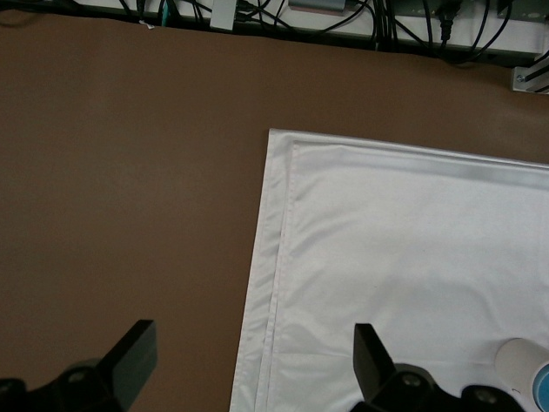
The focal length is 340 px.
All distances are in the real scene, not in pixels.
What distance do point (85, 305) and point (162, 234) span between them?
0.175 m

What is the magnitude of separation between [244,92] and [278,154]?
12.0 cm

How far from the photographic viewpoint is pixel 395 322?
0.563 metres

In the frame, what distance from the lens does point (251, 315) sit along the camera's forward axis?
0.562 meters

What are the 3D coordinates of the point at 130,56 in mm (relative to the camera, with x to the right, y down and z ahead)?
(-244, -253, 571)

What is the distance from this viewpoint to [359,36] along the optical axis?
1.912ft

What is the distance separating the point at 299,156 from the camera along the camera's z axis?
56.3 cm

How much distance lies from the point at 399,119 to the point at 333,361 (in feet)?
1.385

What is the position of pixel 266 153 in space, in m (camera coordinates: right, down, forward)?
(-0.013, -0.087, 0.568)

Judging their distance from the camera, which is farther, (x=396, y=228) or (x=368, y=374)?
(x=396, y=228)

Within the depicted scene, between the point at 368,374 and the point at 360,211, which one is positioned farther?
the point at 360,211

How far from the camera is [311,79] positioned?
1.875 ft

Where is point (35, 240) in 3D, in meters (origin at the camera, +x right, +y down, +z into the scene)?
(-0.401, 0.058, 0.563)

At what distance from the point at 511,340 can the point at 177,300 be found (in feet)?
1.873

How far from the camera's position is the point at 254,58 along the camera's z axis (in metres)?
0.572

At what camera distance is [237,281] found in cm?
56.4

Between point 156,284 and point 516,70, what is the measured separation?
0.711 metres

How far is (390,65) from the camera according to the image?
0.573 meters

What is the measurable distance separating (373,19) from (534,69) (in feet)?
0.912

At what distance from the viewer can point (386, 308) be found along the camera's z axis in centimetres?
56.3

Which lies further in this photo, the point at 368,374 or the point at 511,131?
the point at 511,131
